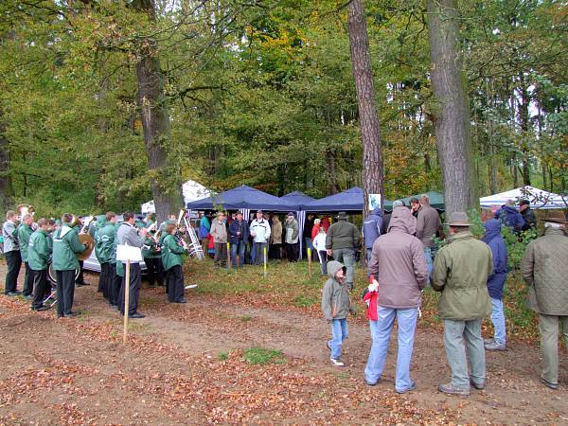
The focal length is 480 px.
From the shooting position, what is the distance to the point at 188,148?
40.8 feet

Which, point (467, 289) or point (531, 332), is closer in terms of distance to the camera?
point (467, 289)

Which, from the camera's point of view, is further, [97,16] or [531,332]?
[97,16]

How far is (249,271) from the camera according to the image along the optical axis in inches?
553

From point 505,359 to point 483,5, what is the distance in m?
8.42

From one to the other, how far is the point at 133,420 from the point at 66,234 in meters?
5.21

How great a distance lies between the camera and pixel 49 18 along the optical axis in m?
12.7

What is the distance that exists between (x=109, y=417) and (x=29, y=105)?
12631 mm

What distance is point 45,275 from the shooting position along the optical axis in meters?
9.51

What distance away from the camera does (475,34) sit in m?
10.7

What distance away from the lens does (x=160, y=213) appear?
13.6 meters

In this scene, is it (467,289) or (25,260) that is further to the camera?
(25,260)

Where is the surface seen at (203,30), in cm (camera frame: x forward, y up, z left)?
(884, 335, 149)

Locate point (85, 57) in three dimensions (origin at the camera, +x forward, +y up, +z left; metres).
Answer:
(10.66, 3.45, 4.40)

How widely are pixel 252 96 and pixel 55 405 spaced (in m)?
10.9

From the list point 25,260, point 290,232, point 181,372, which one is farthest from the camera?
point 290,232

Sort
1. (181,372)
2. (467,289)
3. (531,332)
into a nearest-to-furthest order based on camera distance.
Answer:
(467,289) < (181,372) < (531,332)

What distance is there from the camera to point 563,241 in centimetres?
526

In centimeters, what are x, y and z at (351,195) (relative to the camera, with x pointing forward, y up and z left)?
(1620, 59, -228)

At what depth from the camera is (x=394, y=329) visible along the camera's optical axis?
7.83 metres

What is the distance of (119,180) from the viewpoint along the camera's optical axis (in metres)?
13.2

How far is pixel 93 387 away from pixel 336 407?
2.68 m

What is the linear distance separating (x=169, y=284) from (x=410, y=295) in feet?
20.9
